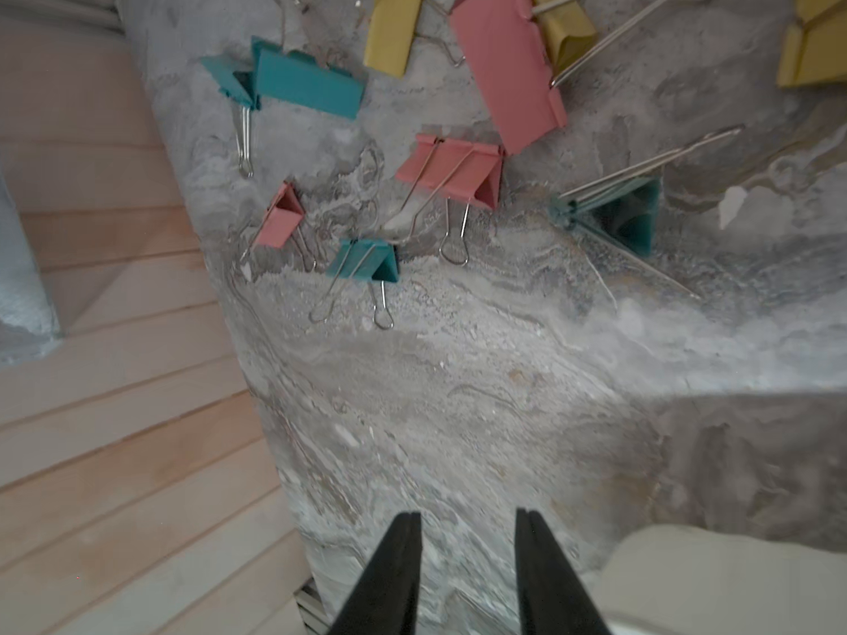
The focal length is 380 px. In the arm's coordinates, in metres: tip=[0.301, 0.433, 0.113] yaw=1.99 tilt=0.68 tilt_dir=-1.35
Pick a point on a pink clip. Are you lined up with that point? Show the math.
Pink clip: at (454, 169)
Going straight down, the gripper lands at: (612, 377)
Gap right in the picture ~ -0.076 m
Gap up in the picture ~ 0.081 m
Picture right, in the arm's axes = (cos(yaw), sin(yaw)) = (cos(1.99), sin(1.99)) = (-0.407, 0.913)
Picture up, in the arm's axes = (-sin(yaw), cos(yaw)) = (-0.913, -0.407)
Move = gap right * picture right + gap up * picture up = -0.076 * (-0.407, 0.913) + 0.081 * (-0.913, -0.407) = (-0.043, -0.102) m
Goal = tip + move = (0.301, 0.433) + (-0.043, -0.102) = (0.258, 0.331) m
Distance to move = sqrt((-0.043)**2 + (-0.102)**2) = 0.111 m
Lined up (within 0.02 m)? 0.111 >= 0.02, so no
